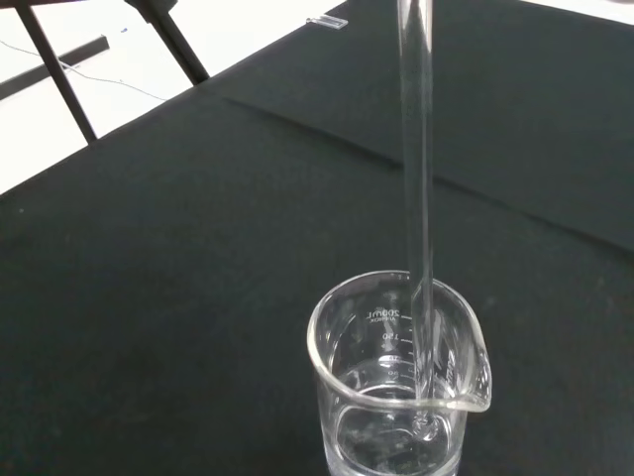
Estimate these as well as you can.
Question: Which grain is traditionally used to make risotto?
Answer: Short-grain rice, such as arborio

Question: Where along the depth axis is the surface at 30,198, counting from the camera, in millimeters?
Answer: 471

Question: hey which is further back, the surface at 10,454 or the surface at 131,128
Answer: surface at 131,128

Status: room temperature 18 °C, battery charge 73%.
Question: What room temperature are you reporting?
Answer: The room temperature is 18 °C.

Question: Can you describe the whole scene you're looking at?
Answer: A clear beaker with measurement markings sits on a black surface, and a long transparent rod reaches down into it. A small clear object lies near the far edge of the surface. Beyond it, the floor is bright white, with some dark bars and a thin cable at the upper left.

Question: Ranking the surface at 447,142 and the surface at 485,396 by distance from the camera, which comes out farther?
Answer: surface at 447,142

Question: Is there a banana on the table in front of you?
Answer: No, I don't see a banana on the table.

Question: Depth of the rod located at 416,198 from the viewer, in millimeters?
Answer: 435

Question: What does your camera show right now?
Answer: It shows a long clear rod standing in a transparent beaker on a black surface.

